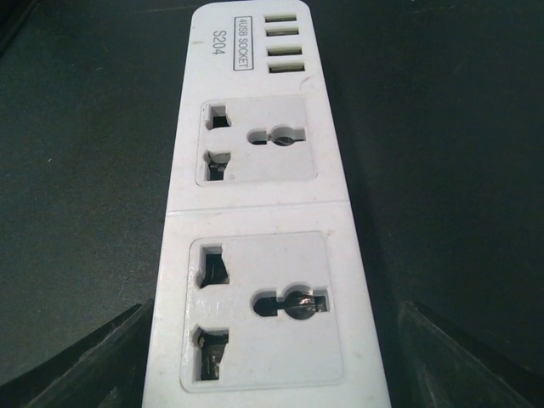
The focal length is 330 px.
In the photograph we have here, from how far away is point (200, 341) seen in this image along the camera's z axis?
7.5 cm

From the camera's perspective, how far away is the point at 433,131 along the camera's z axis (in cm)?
13.9

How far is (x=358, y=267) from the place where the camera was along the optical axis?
0.080 meters

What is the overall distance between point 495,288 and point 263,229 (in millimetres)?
77

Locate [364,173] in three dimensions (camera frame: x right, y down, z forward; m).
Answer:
(0.036, -0.013, 0.129)

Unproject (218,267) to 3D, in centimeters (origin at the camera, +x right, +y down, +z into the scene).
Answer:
(-1.4, 1.6, 8.6)

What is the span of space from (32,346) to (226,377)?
0.070 meters

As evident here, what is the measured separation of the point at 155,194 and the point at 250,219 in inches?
2.18

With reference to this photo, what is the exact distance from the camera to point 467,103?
0.480 feet

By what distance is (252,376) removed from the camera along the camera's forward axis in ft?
0.225

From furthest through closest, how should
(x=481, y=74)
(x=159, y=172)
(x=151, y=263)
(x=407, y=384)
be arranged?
(x=481, y=74), (x=159, y=172), (x=151, y=263), (x=407, y=384)

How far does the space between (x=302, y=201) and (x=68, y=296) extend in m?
0.082

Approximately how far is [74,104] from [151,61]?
0.143 ft

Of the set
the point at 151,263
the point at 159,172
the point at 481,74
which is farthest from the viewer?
the point at 481,74

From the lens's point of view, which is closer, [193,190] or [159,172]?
[193,190]

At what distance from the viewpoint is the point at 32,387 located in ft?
0.185

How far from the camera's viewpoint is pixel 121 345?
0.076m

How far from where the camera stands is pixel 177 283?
0.080m

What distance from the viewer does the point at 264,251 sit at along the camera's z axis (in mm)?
83

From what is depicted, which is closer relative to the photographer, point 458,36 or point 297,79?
point 297,79

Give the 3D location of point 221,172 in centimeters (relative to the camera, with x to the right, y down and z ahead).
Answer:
(-1.5, -1.1, 10.2)

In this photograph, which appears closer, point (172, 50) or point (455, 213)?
point (455, 213)

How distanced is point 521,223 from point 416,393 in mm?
70
